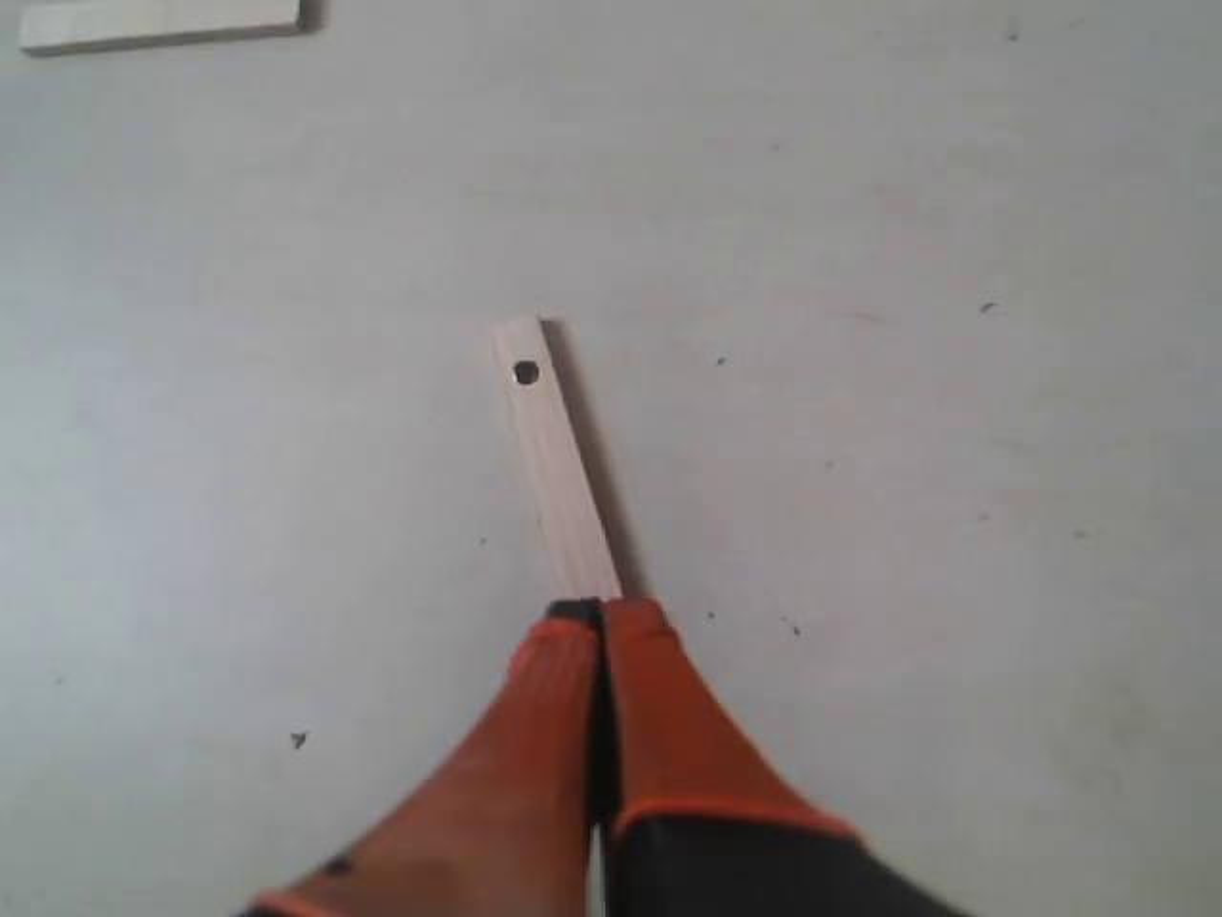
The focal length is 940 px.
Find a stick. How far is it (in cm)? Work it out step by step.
Location: (569, 524)
Edge pixels: (527, 470), (578, 454)
Apparent size = √((578 − 527)² + (470 − 454)²) = 53 px
Physical size ≈ 1.6 cm
Distance = focal length × physical size ÷ apparent size = 940 × 1.6 ÷ 53 = 28.4 cm
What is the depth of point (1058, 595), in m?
0.253
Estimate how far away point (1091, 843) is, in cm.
23.8
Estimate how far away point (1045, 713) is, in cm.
24.7
